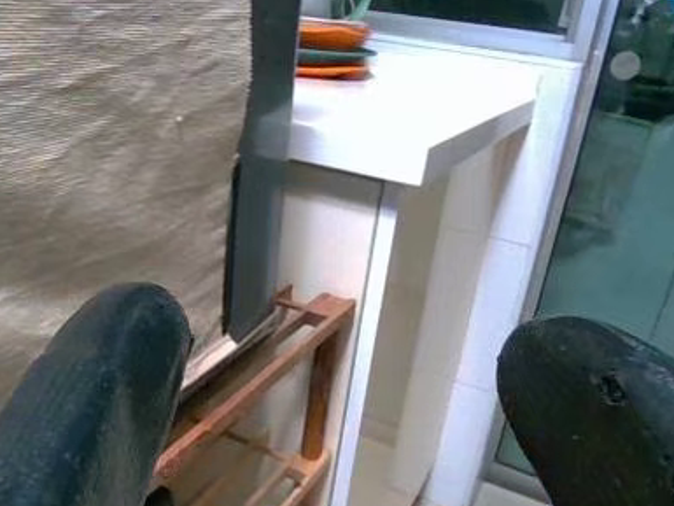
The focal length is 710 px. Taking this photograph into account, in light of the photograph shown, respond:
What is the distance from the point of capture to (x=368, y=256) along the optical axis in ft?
2.185

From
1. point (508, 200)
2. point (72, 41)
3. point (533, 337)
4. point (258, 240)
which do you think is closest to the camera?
point (533, 337)

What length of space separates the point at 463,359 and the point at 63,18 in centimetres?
91.2

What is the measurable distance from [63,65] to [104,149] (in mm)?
45

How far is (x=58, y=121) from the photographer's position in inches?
11.27

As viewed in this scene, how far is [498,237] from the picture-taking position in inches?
40.78

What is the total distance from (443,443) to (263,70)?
854 millimetres

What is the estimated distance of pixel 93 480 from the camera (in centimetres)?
6.2

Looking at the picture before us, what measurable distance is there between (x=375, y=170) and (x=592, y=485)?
0.554 meters

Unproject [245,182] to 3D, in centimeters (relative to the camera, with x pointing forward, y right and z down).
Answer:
(44.8, -5.9, -4.4)

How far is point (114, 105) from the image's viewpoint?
31.4 cm

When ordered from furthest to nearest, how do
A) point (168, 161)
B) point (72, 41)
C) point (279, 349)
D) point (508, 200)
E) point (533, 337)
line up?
point (508, 200) → point (279, 349) → point (168, 161) → point (72, 41) → point (533, 337)

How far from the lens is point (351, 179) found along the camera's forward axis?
2.134 ft

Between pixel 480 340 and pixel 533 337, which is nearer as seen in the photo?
pixel 533 337

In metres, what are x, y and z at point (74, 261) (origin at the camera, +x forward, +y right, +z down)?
(0.316, -0.121, 0.004)

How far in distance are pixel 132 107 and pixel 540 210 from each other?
2.597 ft

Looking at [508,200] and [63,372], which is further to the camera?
[508,200]

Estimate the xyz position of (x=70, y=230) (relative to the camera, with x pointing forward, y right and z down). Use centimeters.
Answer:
(30.9, -11.9, -1.0)

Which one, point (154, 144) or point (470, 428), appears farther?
point (470, 428)

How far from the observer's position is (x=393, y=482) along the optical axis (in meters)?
0.926

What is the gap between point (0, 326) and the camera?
0.931 ft

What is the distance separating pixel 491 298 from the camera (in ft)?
3.482

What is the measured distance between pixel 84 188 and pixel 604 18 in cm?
86.5
